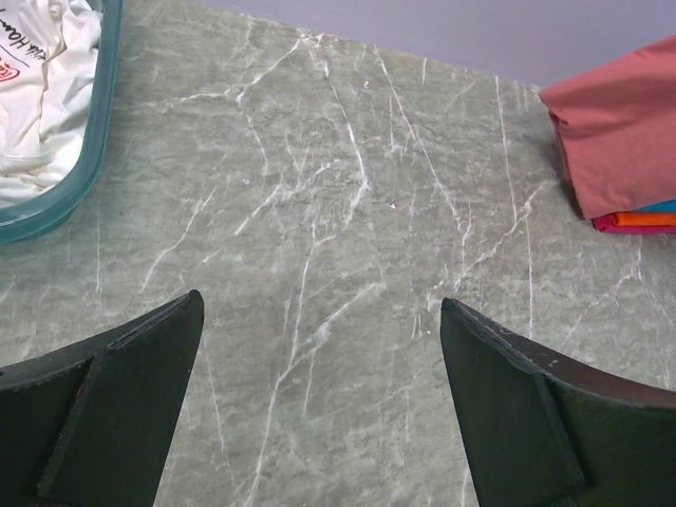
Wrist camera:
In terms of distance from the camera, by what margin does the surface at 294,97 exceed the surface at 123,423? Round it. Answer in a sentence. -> Relative to the camera, the surface at 294,97 is deeper than the surface at 123,423 by 17 inches.
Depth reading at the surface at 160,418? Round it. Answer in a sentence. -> The range from the camera to the surface at 160,418 is 5 inches.
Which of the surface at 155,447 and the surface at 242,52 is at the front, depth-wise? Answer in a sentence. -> Out of the surface at 155,447 and the surface at 242,52, closest to the camera is the surface at 155,447.
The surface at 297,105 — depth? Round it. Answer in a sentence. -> The camera's distance to the surface at 297,105 comes out to 20 inches.
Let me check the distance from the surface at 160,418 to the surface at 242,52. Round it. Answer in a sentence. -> Between the surface at 160,418 and the surface at 242,52, the distance is 20 inches.
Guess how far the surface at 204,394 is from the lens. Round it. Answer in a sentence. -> From where the picture was taken, the surface at 204,394 is about 14 inches away.
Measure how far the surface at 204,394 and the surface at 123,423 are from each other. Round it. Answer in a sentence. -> Between the surface at 204,394 and the surface at 123,423, the distance is 11 inches.
